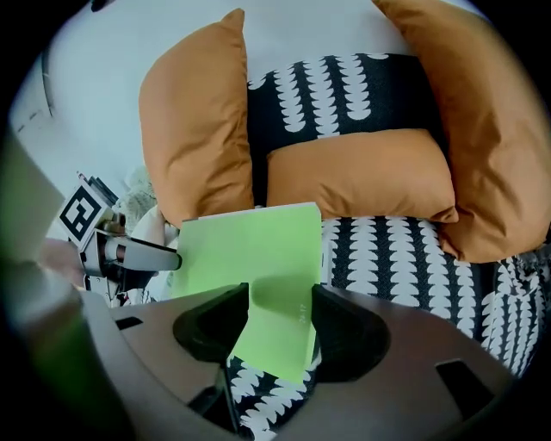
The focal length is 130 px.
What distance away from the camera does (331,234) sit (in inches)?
8.95

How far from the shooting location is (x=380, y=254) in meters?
0.171

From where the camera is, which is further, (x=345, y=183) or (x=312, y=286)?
(x=345, y=183)

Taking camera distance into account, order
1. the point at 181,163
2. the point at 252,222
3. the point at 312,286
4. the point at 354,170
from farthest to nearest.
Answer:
the point at 181,163
the point at 354,170
the point at 252,222
the point at 312,286

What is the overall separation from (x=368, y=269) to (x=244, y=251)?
18.1cm

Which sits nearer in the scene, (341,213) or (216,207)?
(341,213)

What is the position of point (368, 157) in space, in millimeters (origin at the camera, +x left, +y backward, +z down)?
(-131, -155, -92)

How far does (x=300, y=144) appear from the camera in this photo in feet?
0.756

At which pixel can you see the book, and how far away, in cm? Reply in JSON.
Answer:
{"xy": [249, 250], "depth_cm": 11.7}

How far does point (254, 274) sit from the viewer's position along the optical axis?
0.357ft

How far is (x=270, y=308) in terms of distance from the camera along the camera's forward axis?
96mm

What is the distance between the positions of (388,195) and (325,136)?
17.5cm

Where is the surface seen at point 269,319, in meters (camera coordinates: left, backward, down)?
(0.007, -0.094, 0.084)

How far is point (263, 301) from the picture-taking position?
0.099m

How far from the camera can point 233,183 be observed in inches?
9.02

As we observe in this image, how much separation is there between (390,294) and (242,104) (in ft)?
1.268

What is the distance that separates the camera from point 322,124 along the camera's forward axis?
0.223 meters

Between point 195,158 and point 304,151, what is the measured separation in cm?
19.1
